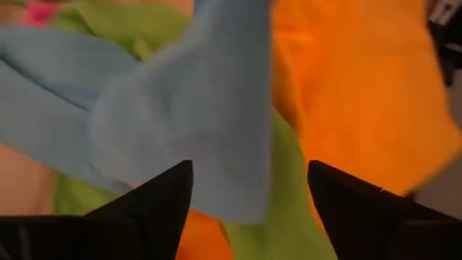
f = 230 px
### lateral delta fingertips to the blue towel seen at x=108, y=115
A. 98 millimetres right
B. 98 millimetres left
B

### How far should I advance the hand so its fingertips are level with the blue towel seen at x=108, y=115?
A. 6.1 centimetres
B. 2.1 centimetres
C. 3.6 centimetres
A

